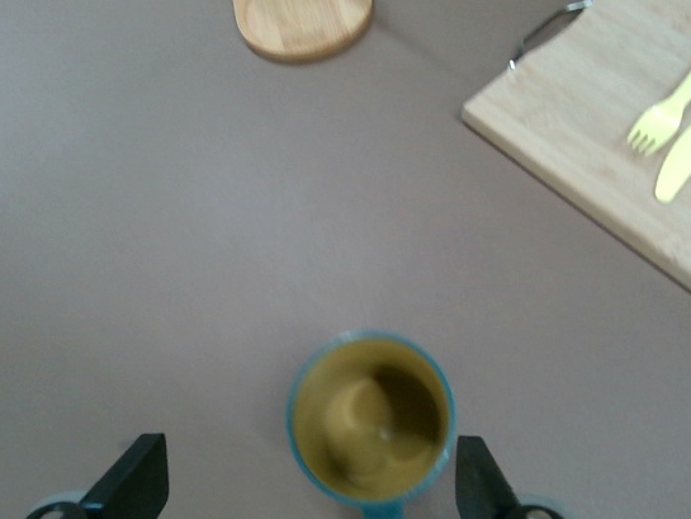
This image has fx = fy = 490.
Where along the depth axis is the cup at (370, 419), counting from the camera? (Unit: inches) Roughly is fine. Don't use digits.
thirteen inches

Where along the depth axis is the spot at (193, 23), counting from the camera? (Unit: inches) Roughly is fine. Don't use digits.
twenty-one inches

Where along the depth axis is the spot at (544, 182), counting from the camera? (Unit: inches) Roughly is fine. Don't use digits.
fifteen inches

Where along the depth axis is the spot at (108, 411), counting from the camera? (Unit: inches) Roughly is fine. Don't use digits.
fourteen inches

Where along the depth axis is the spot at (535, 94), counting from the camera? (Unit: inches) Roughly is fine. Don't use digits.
sixteen inches

